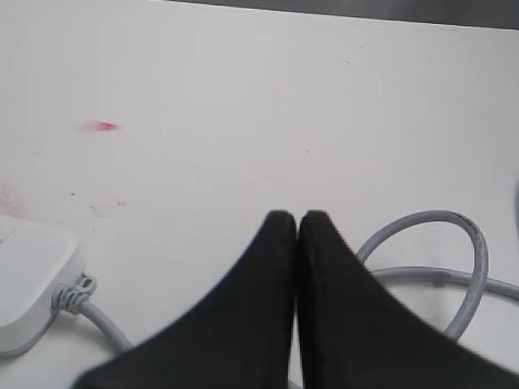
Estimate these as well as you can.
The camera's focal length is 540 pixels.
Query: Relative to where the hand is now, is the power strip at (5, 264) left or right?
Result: left
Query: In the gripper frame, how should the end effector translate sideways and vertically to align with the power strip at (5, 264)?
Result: 6.0 in to the left; 3.8 in down
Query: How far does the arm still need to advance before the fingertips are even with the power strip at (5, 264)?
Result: 5.9 in
